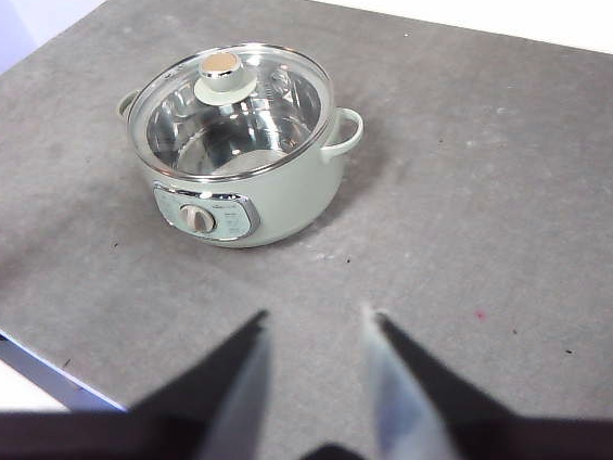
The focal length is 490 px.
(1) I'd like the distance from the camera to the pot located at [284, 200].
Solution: 528mm.
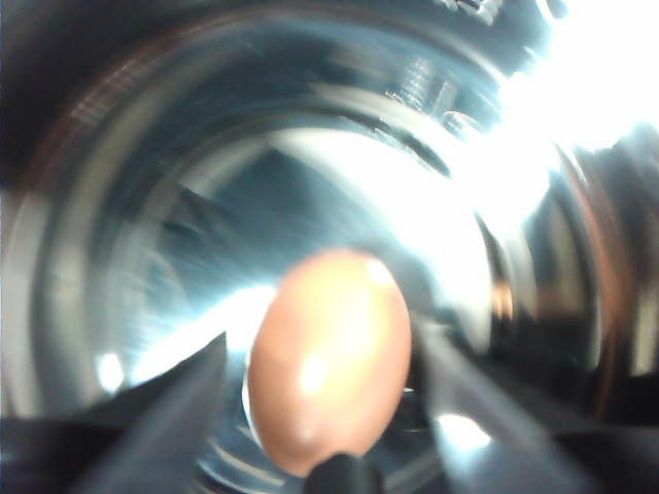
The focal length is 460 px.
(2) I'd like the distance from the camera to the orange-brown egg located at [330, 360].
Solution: 128mm.
